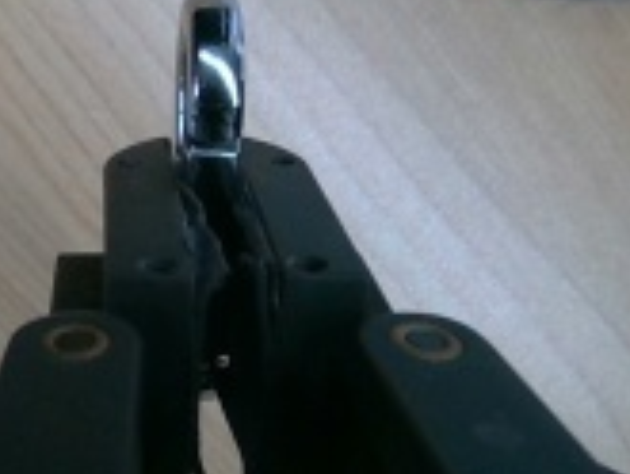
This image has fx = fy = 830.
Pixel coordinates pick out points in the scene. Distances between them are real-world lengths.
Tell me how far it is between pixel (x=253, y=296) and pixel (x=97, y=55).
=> about 11.7 centimeters
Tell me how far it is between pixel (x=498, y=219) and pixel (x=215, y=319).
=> about 12.9 centimeters
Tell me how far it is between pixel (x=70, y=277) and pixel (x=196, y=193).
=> about 1.8 centimeters
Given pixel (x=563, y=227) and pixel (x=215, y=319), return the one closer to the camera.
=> pixel (x=215, y=319)
